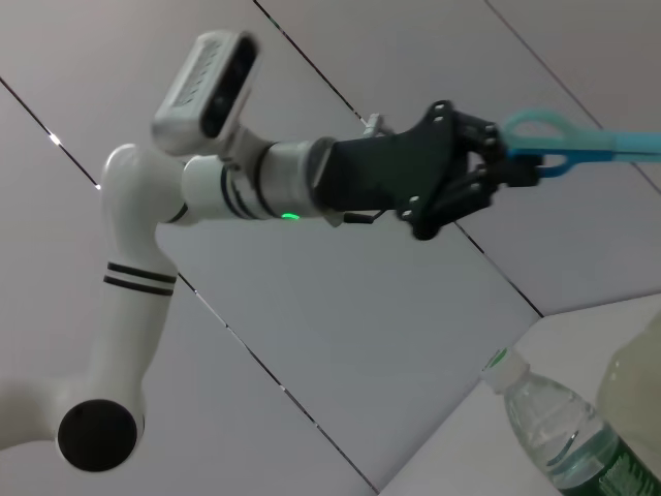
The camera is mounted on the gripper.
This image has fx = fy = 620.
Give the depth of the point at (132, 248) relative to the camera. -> 534 mm.
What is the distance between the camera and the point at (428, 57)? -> 833 mm.
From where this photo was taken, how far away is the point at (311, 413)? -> 994 mm.
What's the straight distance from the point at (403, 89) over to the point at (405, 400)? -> 494 mm.
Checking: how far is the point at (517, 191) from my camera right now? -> 886 mm.
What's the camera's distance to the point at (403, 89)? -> 920 mm.
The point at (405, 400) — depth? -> 1026 mm.
